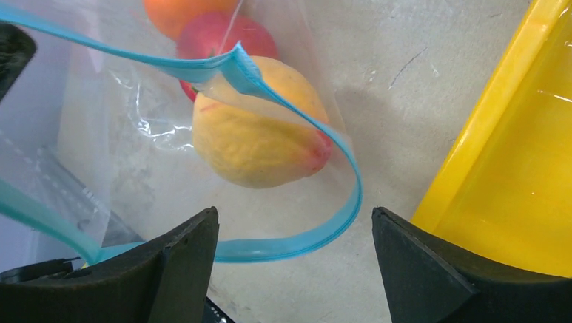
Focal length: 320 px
Q1. Which one is less deep in the scene, the spot at (311, 229) or the spot at (449, 115)? Return JSON.
A1. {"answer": "spot at (449, 115)"}

Q2. Of the spot at (490, 20) and the spot at (164, 82), which one is farther from the camera? Return JSON.
A2. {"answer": "spot at (164, 82)"}

Q3. How much distance separates the camera from the spot at (380, 281) in centimetres? Return JSON.
A3. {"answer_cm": 23.3}

Q4. Report the point-to-point distance between the spot at (490, 20) and the spot at (425, 54). (Unit: centimetres) Return JSON.
A4. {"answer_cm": 4.0}

Q5. Does the spot at (425, 54) sit beyond the 10 centimeters mark from the camera? Return JSON.
A5. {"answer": true}

Q6. How far into the scene is the spot at (559, 208), counting from the camera in centimetres? Return JSON.
A6. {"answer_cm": 17.2}

